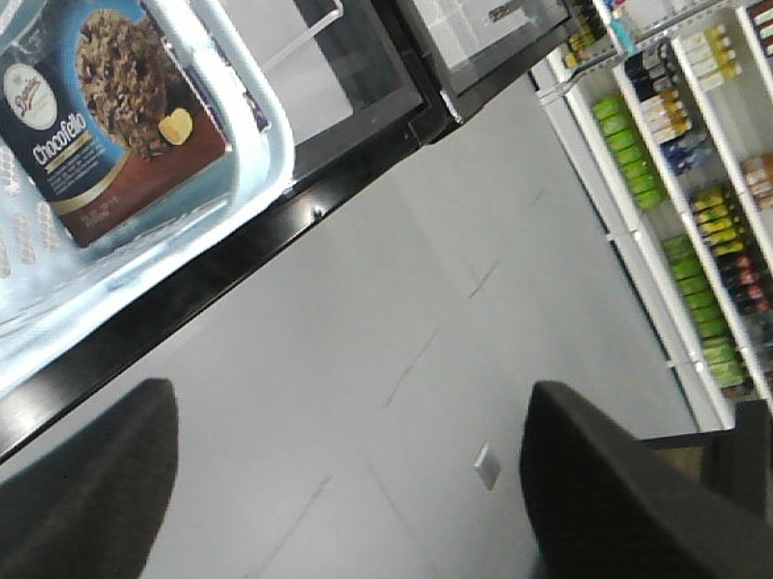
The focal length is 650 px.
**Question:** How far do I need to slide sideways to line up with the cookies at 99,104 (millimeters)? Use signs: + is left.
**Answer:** +141

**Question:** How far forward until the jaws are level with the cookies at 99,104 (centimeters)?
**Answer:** 27.4

